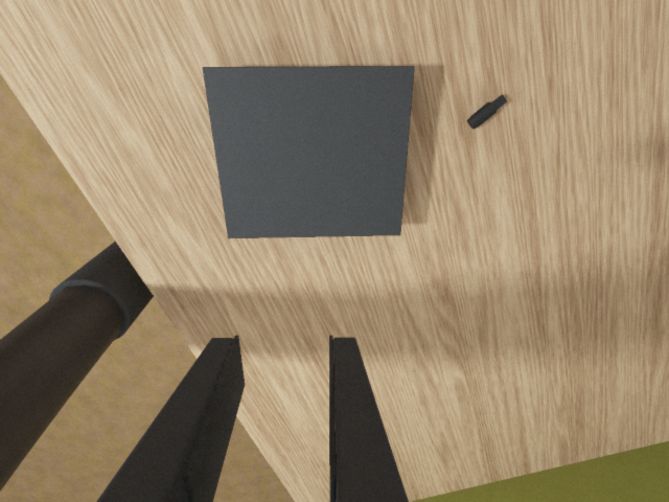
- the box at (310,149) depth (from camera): 31.7 cm
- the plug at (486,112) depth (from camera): 33.6 cm
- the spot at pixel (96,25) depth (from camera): 30.7 cm
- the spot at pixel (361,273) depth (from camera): 42.2 cm
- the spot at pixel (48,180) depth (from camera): 115.1 cm
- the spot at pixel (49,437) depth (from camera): 167.5 cm
